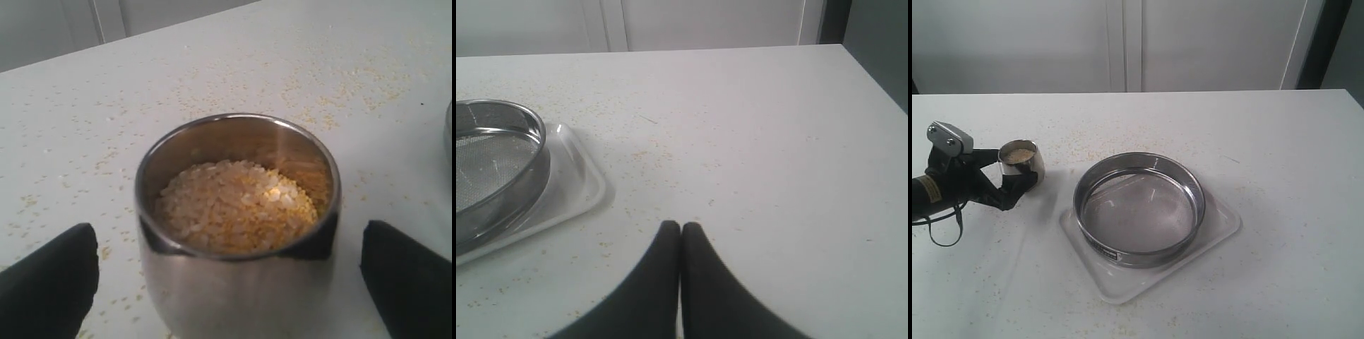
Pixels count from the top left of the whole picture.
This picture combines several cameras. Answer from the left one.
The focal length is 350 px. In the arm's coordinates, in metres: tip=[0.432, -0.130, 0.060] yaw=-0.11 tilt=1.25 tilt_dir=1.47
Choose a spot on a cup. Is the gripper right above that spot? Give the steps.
Cup: at (241, 290)
Spot straight below the gripper: (230, 247)
Offset right in the picture ≈ 0.003 m
Offset up in the picture ≈ -0.020 m
Picture right, in the arm's axes = (cos(yaw), sin(yaw)) = (cos(-0.11), sin(-0.11)) = (0.994, -0.110)
Picture up, in the arm's axes = (-sin(yaw), cos(yaw)) = (0.110, 0.994)
Move = offset right × picture right + offset up × picture up = 0.003 × (0.994, -0.110) + (-0.020) × (0.110, 0.994) = (0.001, -0.020) m
Goal = tip + move = (0.432, -0.130) + (0.001, -0.020) = (0.433, -0.150) m
Length of the move = √(0.001² + (-0.020)²) = 0.02002 m
Lined up (within 0.02 m)? 0.02002 ≥ 0.02, so no
